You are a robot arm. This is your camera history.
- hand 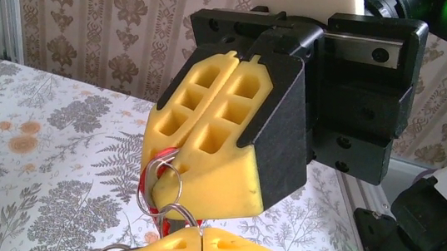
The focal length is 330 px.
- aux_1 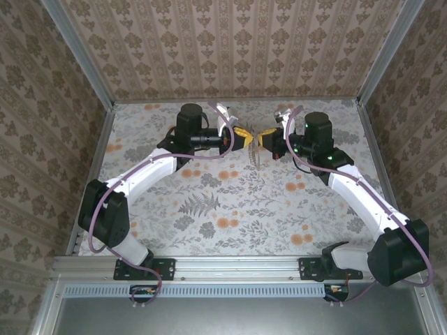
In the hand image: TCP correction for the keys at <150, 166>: Left: 0.017 meters and up: 0.011 meters.
